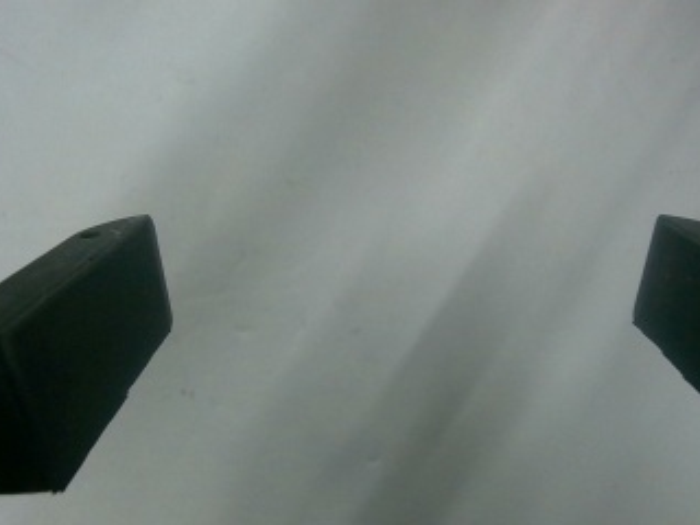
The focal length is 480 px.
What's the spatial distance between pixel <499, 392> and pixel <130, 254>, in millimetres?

107 millimetres.

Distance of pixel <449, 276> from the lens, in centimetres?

14.1 centimetres.

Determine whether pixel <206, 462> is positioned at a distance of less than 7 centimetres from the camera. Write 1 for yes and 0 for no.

0

